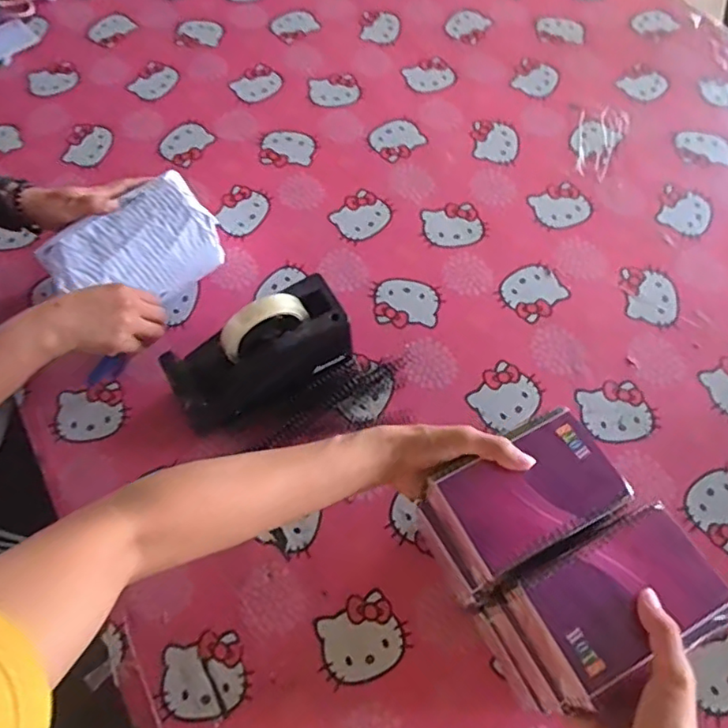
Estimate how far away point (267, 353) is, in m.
0.595
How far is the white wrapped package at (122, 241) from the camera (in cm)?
68.0
